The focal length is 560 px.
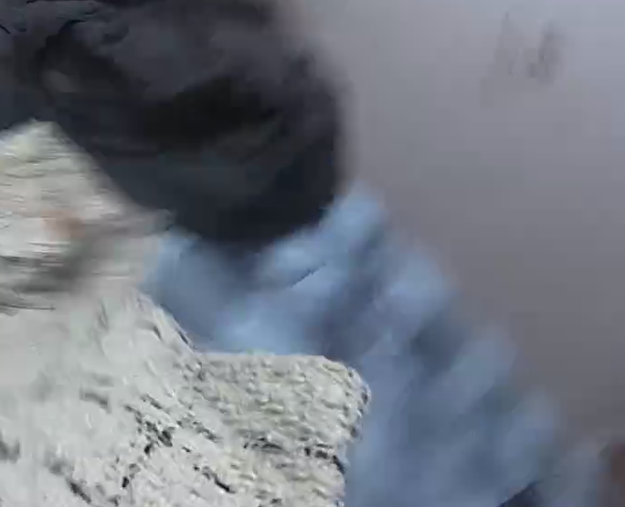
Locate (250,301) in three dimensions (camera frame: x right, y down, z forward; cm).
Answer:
(-7.2, 5.7, 65.6)

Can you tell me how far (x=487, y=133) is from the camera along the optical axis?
6.228 ft

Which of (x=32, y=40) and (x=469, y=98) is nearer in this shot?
(x=32, y=40)

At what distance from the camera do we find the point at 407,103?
6.249 ft

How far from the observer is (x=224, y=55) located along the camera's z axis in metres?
0.616

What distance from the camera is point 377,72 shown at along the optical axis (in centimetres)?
186.8

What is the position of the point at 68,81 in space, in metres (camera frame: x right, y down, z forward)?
(-0.240, -0.189, 0.527)

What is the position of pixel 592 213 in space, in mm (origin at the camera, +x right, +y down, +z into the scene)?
(1032, -194, 1898)

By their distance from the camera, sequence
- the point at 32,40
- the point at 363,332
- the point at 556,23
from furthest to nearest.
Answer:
the point at 556,23 → the point at 363,332 → the point at 32,40

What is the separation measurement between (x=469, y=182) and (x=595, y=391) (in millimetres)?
1026

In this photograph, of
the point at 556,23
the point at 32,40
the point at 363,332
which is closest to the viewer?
the point at 32,40

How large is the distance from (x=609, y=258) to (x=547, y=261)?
0.250 m

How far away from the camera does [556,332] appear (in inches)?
82.56

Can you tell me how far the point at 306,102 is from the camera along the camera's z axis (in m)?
0.683

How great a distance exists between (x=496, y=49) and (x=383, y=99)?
0.440 m

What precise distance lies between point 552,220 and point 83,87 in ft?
5.925

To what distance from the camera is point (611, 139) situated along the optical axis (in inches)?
70.05

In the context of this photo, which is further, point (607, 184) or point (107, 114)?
point (607, 184)

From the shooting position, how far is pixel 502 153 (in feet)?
6.284

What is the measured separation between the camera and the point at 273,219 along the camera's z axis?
71.4 cm

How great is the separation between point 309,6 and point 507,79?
69.5 cm

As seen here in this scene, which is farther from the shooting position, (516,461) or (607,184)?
(607,184)

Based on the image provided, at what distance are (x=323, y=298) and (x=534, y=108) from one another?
1426 mm
